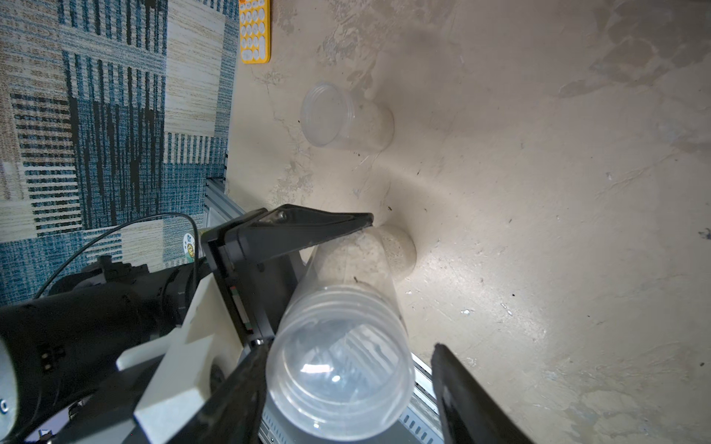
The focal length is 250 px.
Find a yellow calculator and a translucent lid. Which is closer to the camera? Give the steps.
Yellow calculator: at (255, 26), depth ≈ 46.8 cm
Translucent lid: at (341, 319), depth ≈ 8.6 cm
Compare the depths: 8.6 < 46.8
Answer: translucent lid
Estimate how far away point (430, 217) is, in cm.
34.6
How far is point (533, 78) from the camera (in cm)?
26.1
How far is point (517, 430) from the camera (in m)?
0.060
